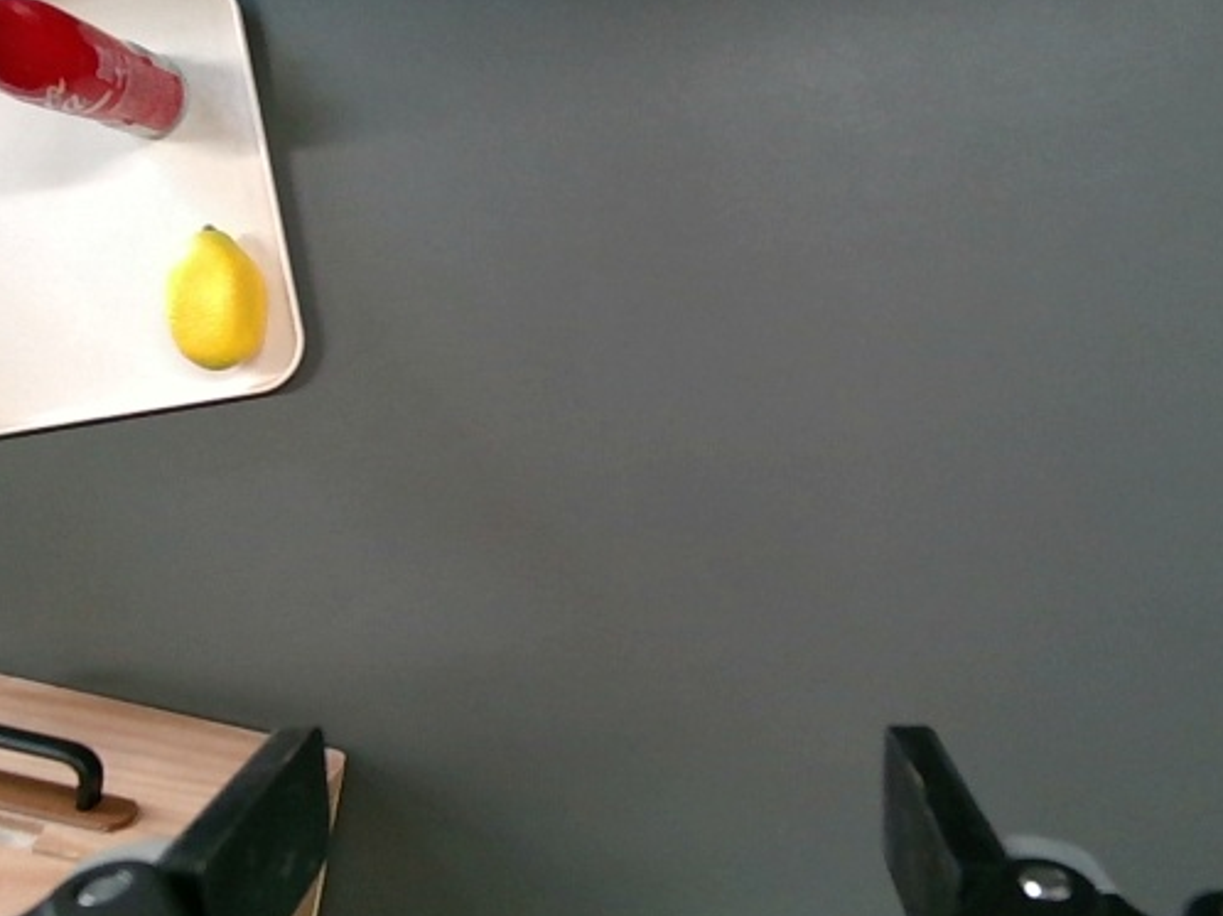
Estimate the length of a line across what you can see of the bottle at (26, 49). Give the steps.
Physical span ≈ 4.8 cm
Edges: (7, 91), (48, 4)
Apparent span = √((48 − 7)² + (91 − 4)²) = 96 px
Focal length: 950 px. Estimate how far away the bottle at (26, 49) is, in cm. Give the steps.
Distance from the camera = focal length × physical span / apparent span = 950 × 4.8 / 96 = 47.5 cm
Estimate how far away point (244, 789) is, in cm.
12.0
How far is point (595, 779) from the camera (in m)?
0.633
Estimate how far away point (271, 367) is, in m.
0.600
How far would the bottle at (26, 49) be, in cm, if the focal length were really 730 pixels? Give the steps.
Distance from the camera = focal length × physical span / apparent span = 730 × 4.8 / 96 = 36.5 cm
